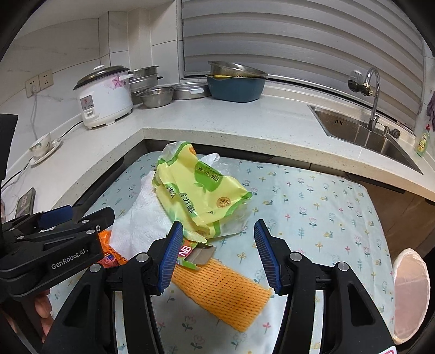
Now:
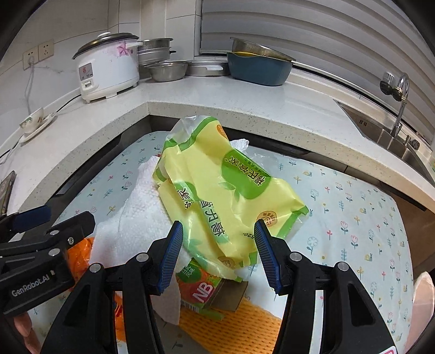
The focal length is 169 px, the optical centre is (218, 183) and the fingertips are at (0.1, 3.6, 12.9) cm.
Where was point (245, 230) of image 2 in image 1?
[209, 210]
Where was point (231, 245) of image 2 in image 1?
[199, 218]
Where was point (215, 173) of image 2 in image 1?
[190, 177]
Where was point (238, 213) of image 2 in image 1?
[205, 200]
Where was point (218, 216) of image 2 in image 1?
[191, 201]
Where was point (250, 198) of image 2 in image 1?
[212, 190]
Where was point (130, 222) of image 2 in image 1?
[139, 213]
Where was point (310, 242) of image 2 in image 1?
[269, 223]
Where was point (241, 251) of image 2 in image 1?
[207, 222]
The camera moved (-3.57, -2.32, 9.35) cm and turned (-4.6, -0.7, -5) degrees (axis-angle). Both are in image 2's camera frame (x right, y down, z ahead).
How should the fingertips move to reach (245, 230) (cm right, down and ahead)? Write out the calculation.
In image 1: (209, 210)
Lens distortion: small
Corrected for the turn = (209, 210) rotated by (4.6, 0.7, 5) degrees = (209, 195)
Disparity in x = 209 − 245 = -36 px
Pixels from centre = 209 − 218 = -9 px
Depth = (focal length × move right − pixels from centre × move ahead) ÷ disparity = (169 × (-3.57) − (-9) × 9.35) ÷ (-36) = (-603.33 − (-84.15)) ÷ (-36) = -519.18 ÷ (-36) = 14.4 cm
Right of the camera ≈ 2.4 cm
Down from the camera ≈ 4.2 cm
From the fingertips = (right, down, depth) − fingertips = (2.4, 4.2, 14.4) − (0.1, 3.6, 12.9) = (2.3, 0.6, 1.5) cm
Between the fingers? maybe
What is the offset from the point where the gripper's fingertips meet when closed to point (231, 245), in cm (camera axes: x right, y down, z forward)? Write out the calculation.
In image 1: (199, 218)
Lens distortion: small
Corrected for the turn = (199, 218) rotated by (4.6, 0.7, 5) degrees = (199, 202)
Disparity in y = 202 − 245 = -43 px
Pixels from centre = 202 − 183 = 19 px
Depth = (focal length × move down − pixels from centre × move ahead) ÷ disparity = (169 × (-2.32) − 19 × 9.35) ÷ (-43) = (-392.08 − 177.65) ÷ (-43) = -569.73 ÷ (-43) = 13.2 cm
Right of the camera ≈ 1.1 cm
Down from the camera ≈ 5.2 cm
From the fingertips = (right, down, depth) − fingertips = (1.1, 5.2, 13.2) − (0.1, 3.6, 12.9) = (1.0, 1.6, 0.3) cm
Between the fingers? maybe
